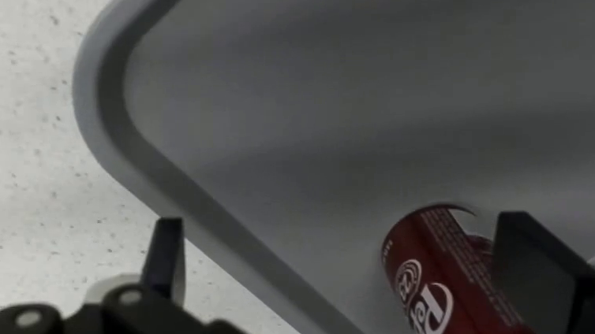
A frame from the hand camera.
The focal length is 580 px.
Question: Range to the point at (383, 233)? Measure in cm. No need to be exact. Answer in JSON.
Answer: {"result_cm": 32}

Question: Which one is farther, camera-wise: the point at (8, 9) or the point at (477, 162)? Answer in JSON.
Answer: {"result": "point at (477, 162)"}

Question: Please report the distance between the lens and the point at (493, 70). Measure in cm. No need to be exact. Answer in JSON.
Answer: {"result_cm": 29}

Question: What's the distance between the point at (104, 116) and the point at (383, 233)? Measure in cm. No need to be exact. Answer in JSON.
Answer: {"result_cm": 16}

Question: What distance is the point at (293, 154) from the camera at? Measure in cm. No need to be exact. Answer in JSON.
Answer: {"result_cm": 29}

Question: 40 centimetres: is the point at (104, 116) farther than that from the camera? Answer in JSON.
Answer: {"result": false}

